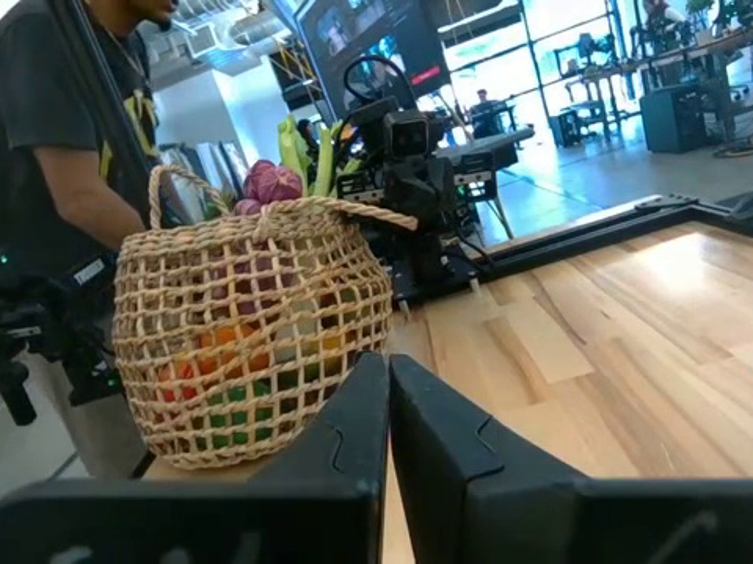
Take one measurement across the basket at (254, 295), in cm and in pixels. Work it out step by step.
Actual size ≈ 25.6 cm
Opposite edges: (220, 465), (275, 203)
Apparent size = √((275 - 220)² + (465 - 203)²) = 268 px
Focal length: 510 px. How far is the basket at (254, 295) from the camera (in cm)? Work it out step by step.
Depth = focal length × actual size / apparent size = 510 × 25.6 / 268 = 48.7 cm
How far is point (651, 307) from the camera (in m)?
0.513
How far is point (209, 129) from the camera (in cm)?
551.8
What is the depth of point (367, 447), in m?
0.065
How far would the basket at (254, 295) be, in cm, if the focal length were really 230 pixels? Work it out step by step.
Depth = focal length × actual size / apparent size = 230 × 25.6 / 268 = 22.0 cm
